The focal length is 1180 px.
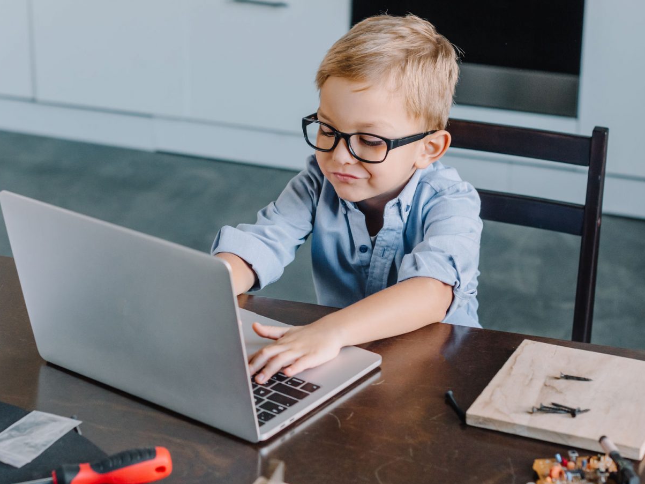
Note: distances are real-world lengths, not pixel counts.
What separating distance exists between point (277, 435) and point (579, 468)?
0.28 meters

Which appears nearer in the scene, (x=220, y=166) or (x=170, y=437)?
(x=170, y=437)

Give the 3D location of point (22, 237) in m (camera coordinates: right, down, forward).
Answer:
(-0.30, 0.00, 1.17)

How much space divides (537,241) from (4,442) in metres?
2.42

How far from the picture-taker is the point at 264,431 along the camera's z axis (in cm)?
111

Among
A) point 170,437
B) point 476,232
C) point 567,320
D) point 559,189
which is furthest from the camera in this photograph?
point 559,189

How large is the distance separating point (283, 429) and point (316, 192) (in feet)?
1.90

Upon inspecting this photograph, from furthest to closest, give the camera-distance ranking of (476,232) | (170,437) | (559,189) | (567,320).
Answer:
1. (559,189)
2. (567,320)
3. (476,232)
4. (170,437)

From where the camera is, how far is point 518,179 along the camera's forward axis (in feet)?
11.3

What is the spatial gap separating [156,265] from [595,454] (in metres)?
0.44

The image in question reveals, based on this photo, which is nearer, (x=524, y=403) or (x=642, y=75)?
(x=524, y=403)

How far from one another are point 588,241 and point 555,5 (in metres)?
1.74

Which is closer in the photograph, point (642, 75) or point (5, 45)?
point (642, 75)

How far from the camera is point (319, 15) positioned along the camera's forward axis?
3.43 metres

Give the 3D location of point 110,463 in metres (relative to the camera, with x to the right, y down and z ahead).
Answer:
(-0.18, 0.19, 1.01)

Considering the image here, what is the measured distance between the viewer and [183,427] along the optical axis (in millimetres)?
1130

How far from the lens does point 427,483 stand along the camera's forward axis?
1045 millimetres

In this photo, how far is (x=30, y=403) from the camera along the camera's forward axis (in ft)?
3.84

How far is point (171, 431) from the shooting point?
1.12 m

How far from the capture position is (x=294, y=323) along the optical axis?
134 cm

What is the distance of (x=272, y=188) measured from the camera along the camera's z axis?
139 inches

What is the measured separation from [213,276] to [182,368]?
0.46 ft

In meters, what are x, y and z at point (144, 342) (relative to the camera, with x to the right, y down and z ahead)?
(-0.17, 0.10, 1.13)
